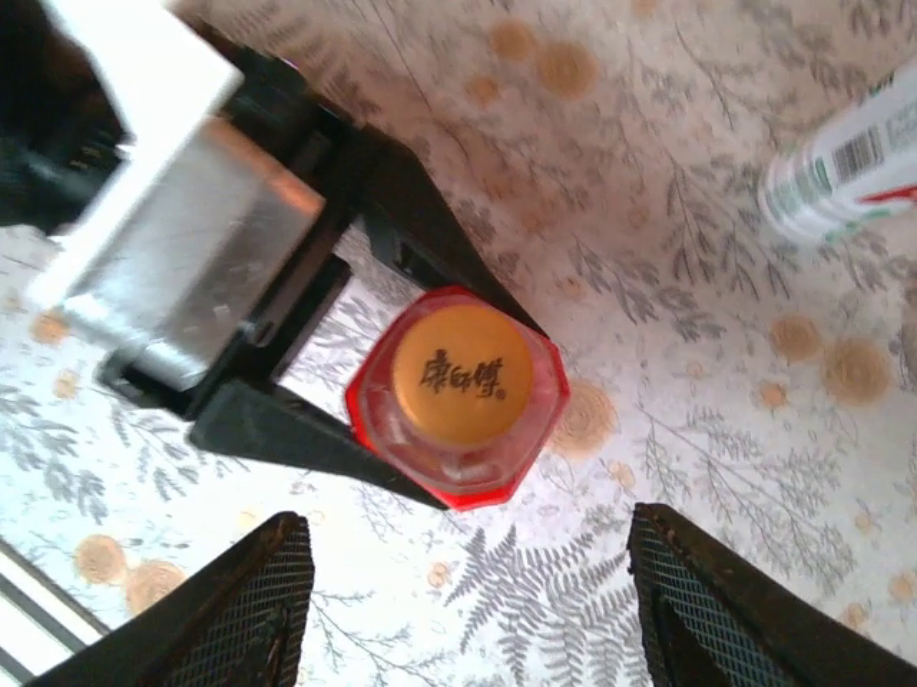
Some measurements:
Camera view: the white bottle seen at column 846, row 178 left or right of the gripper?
Right!
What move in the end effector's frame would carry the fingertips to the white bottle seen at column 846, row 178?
The gripper should go 18.4 centimetres right, 2.5 centimetres up and 20.6 centimetres forward.
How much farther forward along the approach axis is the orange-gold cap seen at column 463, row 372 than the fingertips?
Something like 2.6 centimetres.
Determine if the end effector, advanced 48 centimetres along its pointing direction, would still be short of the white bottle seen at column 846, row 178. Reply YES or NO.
NO
